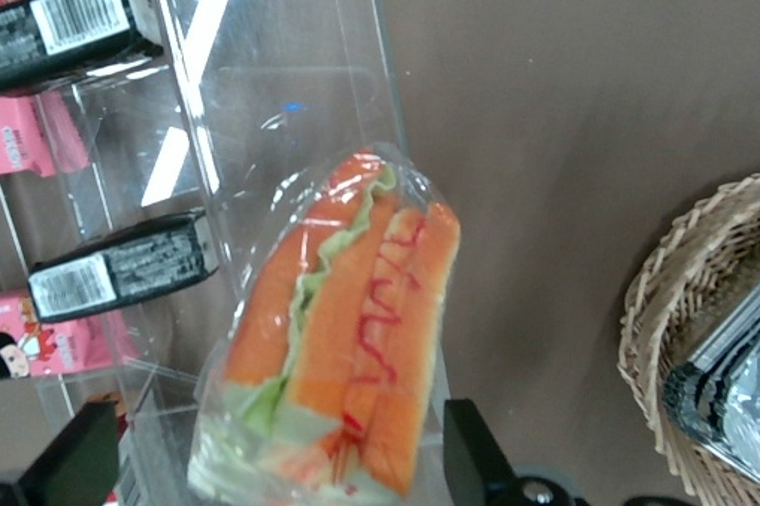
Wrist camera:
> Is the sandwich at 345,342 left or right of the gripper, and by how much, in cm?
1.5 centimeters right
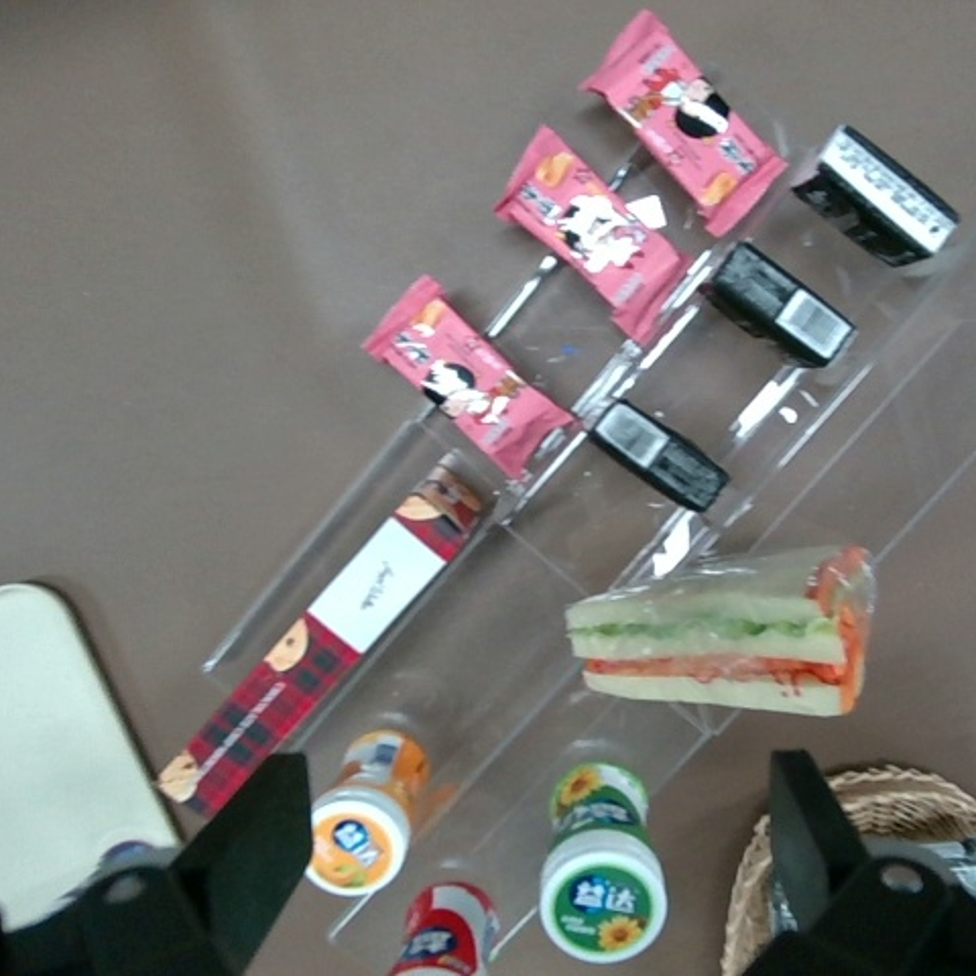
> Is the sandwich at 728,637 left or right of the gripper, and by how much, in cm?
6.3 centimeters right
